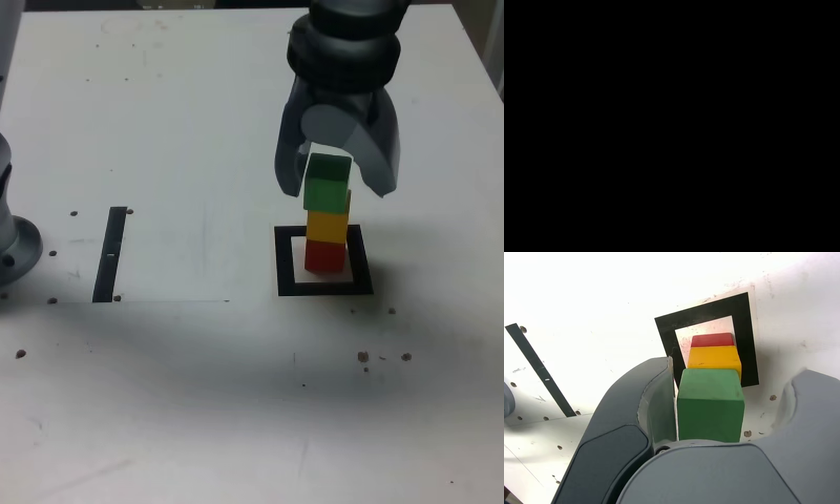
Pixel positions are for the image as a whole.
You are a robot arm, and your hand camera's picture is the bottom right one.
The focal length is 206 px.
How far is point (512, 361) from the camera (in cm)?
28.3
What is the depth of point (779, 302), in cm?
19.6
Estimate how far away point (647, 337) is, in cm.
23.5
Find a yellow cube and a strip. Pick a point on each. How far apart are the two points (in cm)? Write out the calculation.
Yellow cube: pixel (713, 359), depth ≈ 16.8 cm
Strip: pixel (538, 368), depth ≈ 28.2 cm
Offset across the image ≈ 21.8 cm
Depth offset = 28.2 − 16.8 = 11.4 cm
Straight-line distance = √(offset across the image² + depth offset²) = √(21.8² + 11.4²) = 24.6 cm
